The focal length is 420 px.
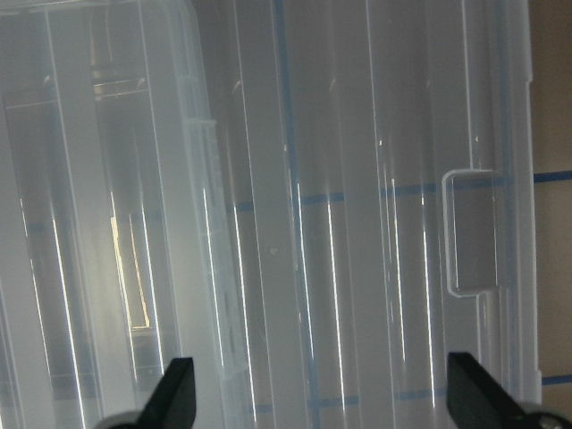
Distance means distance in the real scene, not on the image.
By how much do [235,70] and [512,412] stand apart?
411 mm

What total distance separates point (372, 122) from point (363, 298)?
19.6 cm

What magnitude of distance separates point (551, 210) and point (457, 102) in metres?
0.162

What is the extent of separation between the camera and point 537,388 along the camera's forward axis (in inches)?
19.08

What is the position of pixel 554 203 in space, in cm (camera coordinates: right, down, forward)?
(29.7, -1.2, 46.2)

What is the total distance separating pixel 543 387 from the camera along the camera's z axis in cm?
48.4

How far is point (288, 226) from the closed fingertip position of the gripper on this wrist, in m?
0.306

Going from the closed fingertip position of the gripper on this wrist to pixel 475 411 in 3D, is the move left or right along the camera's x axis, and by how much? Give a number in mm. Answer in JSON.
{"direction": "right", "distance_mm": 44}

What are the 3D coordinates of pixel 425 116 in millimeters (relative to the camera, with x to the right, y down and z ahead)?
(150, -106, 452)

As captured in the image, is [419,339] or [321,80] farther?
[419,339]

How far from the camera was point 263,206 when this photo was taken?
461mm

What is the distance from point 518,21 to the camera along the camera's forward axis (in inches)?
17.37

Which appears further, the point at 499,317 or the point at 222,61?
the point at 499,317

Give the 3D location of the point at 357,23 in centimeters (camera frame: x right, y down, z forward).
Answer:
(7.3, -20.3, 44.1)

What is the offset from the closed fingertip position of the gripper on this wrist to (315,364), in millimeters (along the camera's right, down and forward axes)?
(20, 115, 320)

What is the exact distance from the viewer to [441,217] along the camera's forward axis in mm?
463

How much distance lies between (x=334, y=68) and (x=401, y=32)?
0.263 feet

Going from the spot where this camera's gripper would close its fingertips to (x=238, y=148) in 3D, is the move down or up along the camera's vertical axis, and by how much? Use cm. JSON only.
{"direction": "up", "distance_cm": 12.9}

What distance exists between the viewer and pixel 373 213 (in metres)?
0.462

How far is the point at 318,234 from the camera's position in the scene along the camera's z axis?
0.464 m

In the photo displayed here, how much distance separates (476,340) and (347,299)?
158 mm

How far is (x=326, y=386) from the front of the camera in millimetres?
483

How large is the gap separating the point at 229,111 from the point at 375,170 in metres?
0.172

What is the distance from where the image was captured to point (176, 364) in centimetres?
14.0

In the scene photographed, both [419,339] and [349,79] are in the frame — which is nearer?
[349,79]
